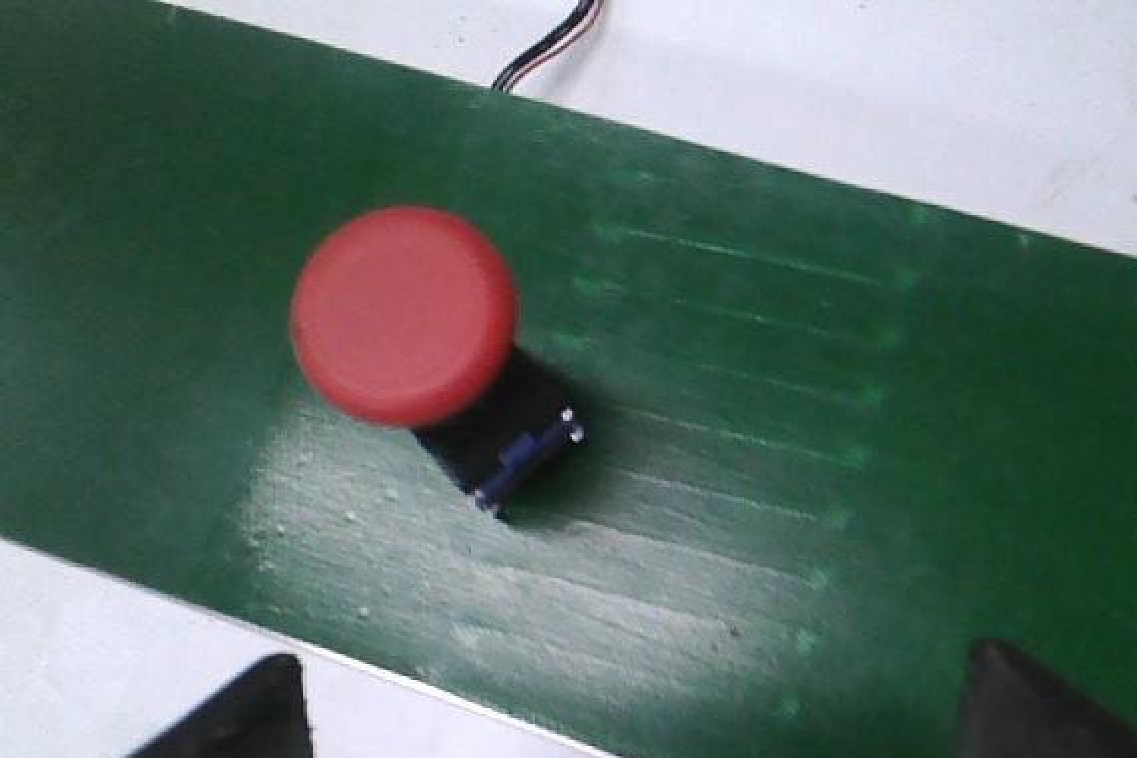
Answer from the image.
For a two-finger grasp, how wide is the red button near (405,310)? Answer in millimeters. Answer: 37 mm.
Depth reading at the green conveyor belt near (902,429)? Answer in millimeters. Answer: 227 mm.
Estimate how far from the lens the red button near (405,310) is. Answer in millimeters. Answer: 163 mm.
